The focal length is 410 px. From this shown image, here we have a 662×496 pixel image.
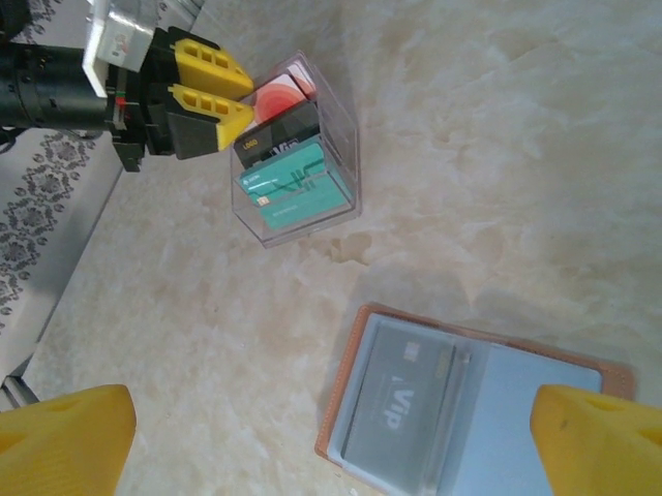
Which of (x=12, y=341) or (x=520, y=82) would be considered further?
(x=12, y=341)

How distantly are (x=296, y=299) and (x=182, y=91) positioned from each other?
0.581 feet

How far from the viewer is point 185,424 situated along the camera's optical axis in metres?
0.358

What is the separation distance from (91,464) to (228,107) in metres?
0.269

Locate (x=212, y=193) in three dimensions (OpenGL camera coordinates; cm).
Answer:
(-13.9, 6.9, -47.6)

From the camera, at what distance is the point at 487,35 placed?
320mm

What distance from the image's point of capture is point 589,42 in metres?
0.267

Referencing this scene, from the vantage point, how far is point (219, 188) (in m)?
0.470

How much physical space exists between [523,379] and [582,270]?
0.068 metres

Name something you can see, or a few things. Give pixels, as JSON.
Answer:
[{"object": "card holder", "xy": [538, 383]}, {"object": "clear box", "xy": [341, 155]}]

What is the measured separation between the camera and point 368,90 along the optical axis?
38.0 cm

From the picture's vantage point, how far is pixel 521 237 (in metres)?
0.246

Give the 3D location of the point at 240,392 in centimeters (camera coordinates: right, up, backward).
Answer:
(-7.5, -11.5, -33.5)

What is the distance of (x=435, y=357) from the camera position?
0.241 meters

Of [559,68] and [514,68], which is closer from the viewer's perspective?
[559,68]

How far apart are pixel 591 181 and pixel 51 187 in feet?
2.425

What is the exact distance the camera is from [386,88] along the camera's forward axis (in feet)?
1.201

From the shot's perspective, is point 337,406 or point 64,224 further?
point 64,224
